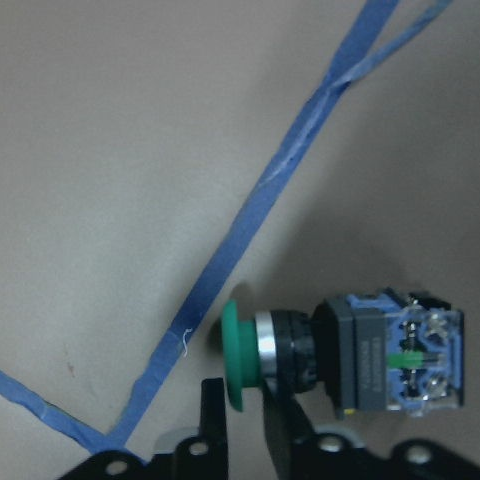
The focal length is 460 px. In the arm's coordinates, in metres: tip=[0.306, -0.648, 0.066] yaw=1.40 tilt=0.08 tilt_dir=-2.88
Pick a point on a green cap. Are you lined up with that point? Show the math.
Green cap: at (239, 334)
Where the gripper would land: (244, 391)
Error right in the picture ≈ -0.001 m
Error up in the picture ≈ 0.021 m
Picture right, in the arm's axes = (cos(yaw), sin(yaw)) = (cos(1.40), sin(1.40)) = (0.170, 0.985)
Picture up, in the arm's axes = (-sin(yaw), cos(yaw)) = (-0.985, 0.170)
Move = error right × picture right + error up × picture up = -0.001 × (0.170, 0.985) + 0.021 × (-0.985, 0.170) = (-0.021, 0.003) m
Target = tip + move = (0.306, -0.648) + (-0.021, 0.003) = (0.285, -0.645) m
Distance to move = √((-0.021)² + 0.003²) = 0.021 m
Lined up (within 0.02 m)? 0.021 ≥ 0.02, so no
